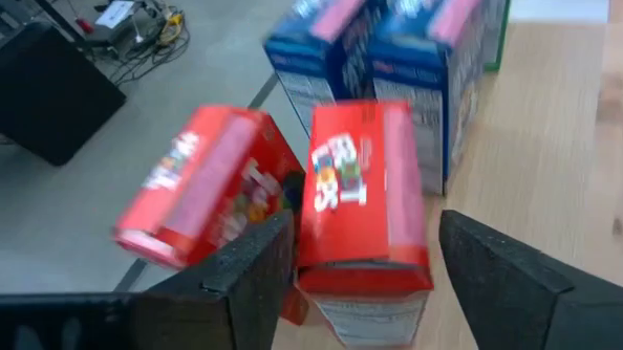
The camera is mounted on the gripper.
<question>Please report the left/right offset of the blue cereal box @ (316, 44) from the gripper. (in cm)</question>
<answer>left by 2.0 cm</answer>
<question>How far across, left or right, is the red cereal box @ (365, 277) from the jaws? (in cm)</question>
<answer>left by 0.2 cm</answer>
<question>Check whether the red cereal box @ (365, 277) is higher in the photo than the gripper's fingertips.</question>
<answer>no</answer>
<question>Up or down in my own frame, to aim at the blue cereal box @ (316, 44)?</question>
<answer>up</answer>
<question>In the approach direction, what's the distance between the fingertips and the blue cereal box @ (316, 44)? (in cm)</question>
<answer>about 8.2 cm</answer>
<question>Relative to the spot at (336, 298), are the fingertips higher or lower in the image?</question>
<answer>higher</answer>
